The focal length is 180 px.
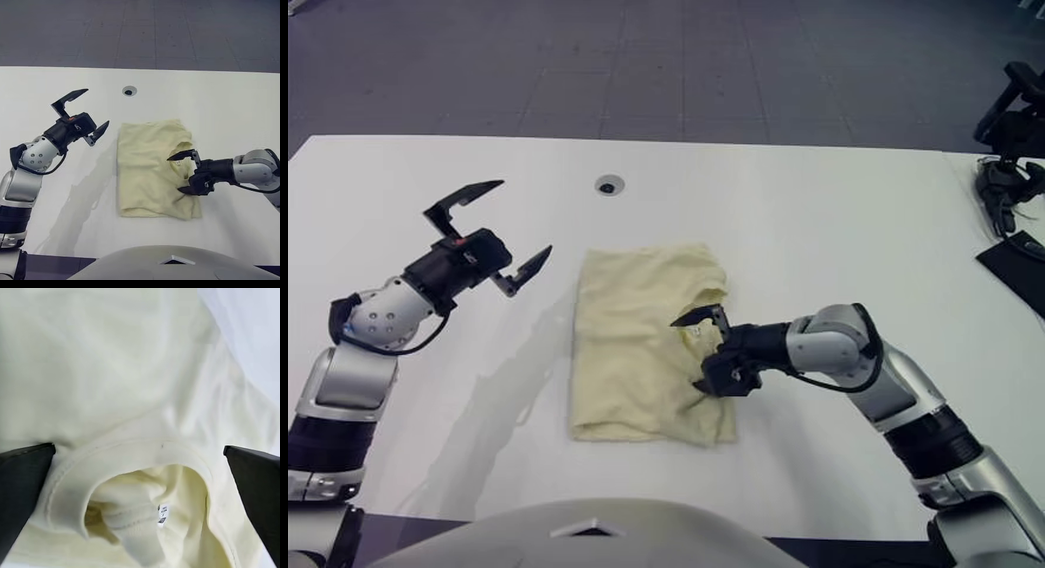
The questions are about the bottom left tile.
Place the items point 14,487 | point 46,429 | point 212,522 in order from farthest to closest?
point 212,522 > point 46,429 > point 14,487

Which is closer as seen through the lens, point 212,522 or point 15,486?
point 15,486

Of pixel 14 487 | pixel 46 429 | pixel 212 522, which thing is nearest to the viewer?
pixel 14 487

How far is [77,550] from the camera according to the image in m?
0.085

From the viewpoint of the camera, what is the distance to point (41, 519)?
7.7 cm

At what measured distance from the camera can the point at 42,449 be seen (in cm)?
7.7

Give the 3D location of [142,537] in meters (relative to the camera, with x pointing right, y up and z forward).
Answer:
(0.001, -0.054, 0.084)

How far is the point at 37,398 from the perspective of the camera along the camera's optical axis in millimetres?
85

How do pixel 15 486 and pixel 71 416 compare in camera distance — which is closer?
pixel 15 486

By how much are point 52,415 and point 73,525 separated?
0.174 feet

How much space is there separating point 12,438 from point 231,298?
28.1 cm

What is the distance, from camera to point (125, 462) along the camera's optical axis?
9.0 cm

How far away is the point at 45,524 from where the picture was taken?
3.07 inches

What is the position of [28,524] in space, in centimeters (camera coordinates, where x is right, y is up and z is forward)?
(-5.0, -4.3, 7.7)

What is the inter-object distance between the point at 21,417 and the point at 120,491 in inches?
2.25

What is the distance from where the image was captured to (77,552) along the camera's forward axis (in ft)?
0.279

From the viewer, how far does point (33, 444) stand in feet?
0.275

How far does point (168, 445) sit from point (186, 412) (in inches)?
1.44

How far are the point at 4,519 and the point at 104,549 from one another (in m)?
0.051

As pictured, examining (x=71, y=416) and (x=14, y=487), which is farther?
(x=71, y=416)

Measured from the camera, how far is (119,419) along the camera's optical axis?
10.2cm

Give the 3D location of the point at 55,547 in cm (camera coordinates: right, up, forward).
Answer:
(-4.0, -5.7, 8.2)

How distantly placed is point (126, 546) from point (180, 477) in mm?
55
